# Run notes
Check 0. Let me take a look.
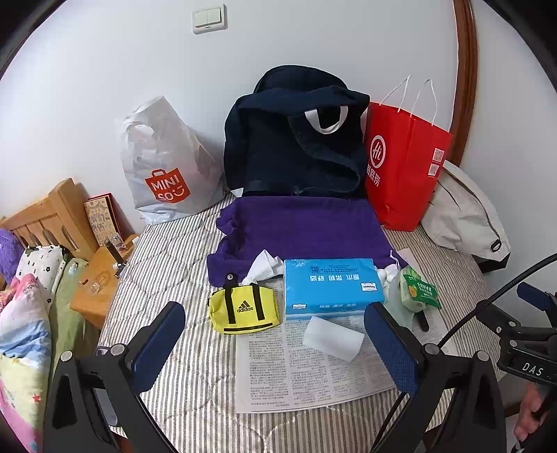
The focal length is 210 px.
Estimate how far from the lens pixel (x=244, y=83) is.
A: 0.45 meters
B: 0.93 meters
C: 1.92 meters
A
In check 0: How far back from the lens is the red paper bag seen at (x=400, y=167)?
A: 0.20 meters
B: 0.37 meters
B
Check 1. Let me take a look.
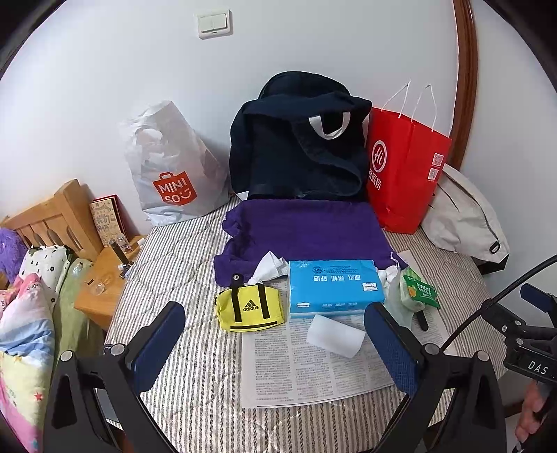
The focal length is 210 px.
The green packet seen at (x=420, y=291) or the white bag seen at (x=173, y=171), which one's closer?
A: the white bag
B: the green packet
B
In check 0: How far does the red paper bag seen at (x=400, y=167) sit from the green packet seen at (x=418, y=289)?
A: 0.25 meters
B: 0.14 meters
A
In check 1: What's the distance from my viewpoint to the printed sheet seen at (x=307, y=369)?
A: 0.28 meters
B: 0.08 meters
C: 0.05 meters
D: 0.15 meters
A
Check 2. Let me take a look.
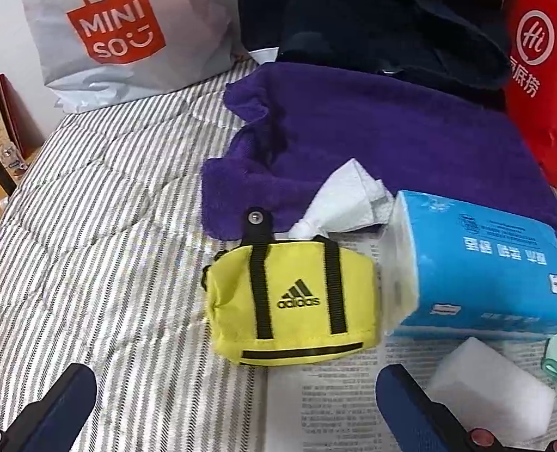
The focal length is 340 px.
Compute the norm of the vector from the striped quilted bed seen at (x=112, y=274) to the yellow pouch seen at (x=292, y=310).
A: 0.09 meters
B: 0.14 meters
B
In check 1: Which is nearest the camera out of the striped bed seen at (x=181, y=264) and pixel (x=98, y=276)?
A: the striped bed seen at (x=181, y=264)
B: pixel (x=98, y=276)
A
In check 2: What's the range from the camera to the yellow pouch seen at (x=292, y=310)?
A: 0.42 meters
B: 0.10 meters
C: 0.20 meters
C
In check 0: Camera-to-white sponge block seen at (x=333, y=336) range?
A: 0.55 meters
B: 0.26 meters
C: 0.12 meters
B
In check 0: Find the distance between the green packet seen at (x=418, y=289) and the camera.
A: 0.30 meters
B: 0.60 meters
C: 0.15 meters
A
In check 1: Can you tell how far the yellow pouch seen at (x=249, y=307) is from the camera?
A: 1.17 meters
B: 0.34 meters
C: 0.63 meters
B
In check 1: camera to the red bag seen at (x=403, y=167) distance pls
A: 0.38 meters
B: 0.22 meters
A
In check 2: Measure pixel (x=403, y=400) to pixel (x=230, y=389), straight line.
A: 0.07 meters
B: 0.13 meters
B
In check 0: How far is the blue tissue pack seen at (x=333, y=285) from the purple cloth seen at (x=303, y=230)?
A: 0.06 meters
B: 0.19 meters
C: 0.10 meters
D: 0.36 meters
B
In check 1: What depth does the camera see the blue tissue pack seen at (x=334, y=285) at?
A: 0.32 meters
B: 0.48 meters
A
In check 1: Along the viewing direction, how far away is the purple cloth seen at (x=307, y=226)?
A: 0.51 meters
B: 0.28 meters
A
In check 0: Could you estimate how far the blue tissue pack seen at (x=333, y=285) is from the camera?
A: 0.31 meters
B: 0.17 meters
A
